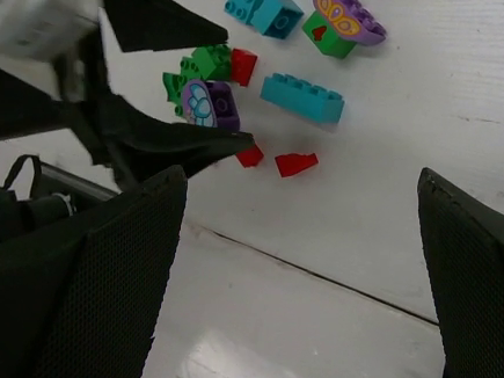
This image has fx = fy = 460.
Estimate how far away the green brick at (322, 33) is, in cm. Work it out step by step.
True span ≈ 4.3 cm
Endpoints: (306, 20), (347, 55)
Span in the image = sqrt((347 - 306)^2 + (55 - 20)^2) = 54 px
Distance from the camera = focal length * true span / span in the image = 460 * 4.3 / 54 = 36.6 cm
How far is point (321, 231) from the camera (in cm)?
39.8
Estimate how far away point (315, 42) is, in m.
0.358
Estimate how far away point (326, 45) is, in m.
0.353
